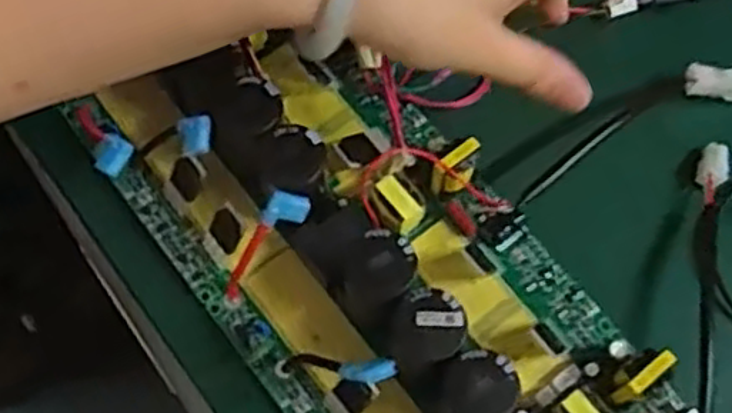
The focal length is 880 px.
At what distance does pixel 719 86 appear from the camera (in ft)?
1.402

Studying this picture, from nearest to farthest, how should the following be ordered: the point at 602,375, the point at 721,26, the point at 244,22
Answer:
the point at 244,22 < the point at 602,375 < the point at 721,26

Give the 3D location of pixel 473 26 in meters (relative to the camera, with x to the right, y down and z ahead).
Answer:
(0.040, -0.067, 0.322)

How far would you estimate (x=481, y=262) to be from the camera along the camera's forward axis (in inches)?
15.93

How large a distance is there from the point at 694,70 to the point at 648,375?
0.158 m

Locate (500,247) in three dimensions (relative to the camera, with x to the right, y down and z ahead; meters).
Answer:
(0.062, 0.019, 0.405)

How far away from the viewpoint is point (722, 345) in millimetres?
400

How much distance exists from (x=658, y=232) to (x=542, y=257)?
0.062m

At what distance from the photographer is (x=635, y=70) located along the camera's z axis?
0.450 m

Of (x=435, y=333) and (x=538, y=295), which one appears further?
(x=538, y=295)

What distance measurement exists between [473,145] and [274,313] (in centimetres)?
11.7

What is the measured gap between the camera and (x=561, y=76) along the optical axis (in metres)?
0.352

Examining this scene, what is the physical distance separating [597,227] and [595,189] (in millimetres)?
19

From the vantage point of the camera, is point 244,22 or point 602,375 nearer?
point 244,22

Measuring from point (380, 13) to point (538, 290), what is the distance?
158 millimetres

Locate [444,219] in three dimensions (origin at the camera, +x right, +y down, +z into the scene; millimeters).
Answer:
(37, 6, 410)

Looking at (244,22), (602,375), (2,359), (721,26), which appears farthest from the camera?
(2,359)

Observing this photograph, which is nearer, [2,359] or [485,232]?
[485,232]

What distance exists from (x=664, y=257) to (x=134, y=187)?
253 millimetres

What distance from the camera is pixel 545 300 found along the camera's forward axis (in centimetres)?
39.9

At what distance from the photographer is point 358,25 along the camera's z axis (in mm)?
313

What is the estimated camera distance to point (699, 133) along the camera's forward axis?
0.430m

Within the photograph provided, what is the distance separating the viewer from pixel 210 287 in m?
0.397
